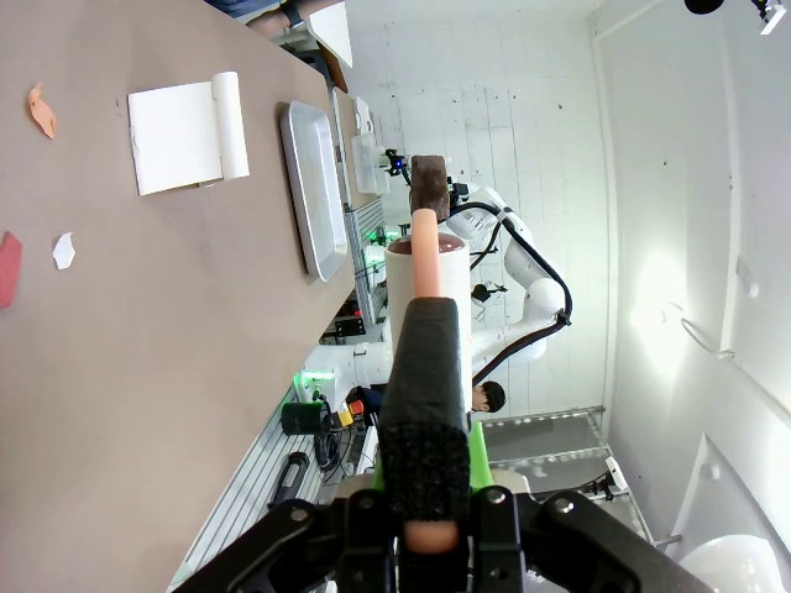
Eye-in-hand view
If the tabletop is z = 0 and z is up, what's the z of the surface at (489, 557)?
28.3cm
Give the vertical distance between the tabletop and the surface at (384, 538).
26.1cm
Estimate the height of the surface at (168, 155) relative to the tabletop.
3.0cm
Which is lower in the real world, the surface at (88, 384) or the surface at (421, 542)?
The surface at (88, 384)
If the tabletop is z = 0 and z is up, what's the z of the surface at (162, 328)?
0.0cm
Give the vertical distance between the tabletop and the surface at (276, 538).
23.8cm
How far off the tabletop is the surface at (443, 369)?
27.5cm
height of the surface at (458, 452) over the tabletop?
27.8cm
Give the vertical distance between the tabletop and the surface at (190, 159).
4.7cm
